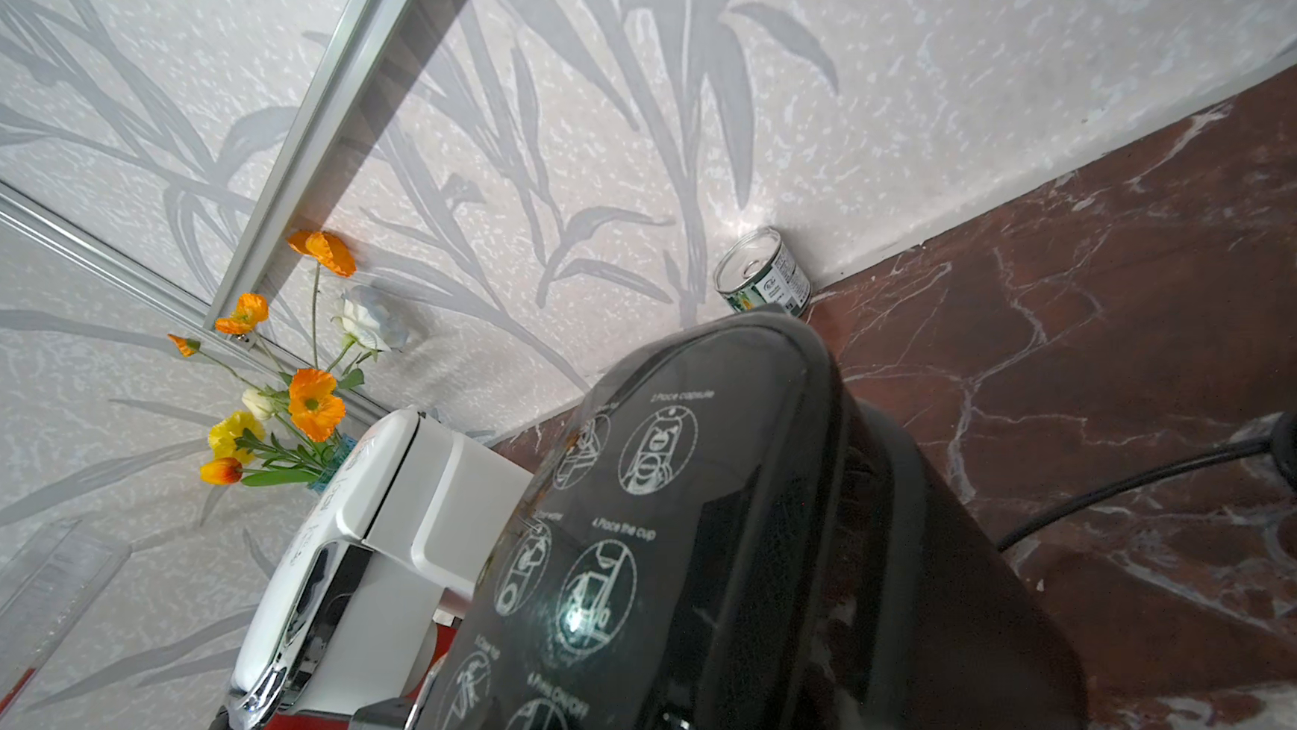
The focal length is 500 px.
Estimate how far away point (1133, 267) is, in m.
0.302
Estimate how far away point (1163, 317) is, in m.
0.279
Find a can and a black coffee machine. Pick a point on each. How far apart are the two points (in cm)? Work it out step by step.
Can: at (761, 277), depth ≈ 45.0 cm
Black coffee machine: at (751, 607), depth ≈ 8.9 cm
Offset in the image plane ≈ 17.4 cm
Depth offset = 45.0 - 8.9 = 36.1 cm
Distance = √(offset in the image plane² + depth offset²) = √(17.4² + 36.1²) = 40.1 cm
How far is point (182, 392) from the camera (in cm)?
72.3
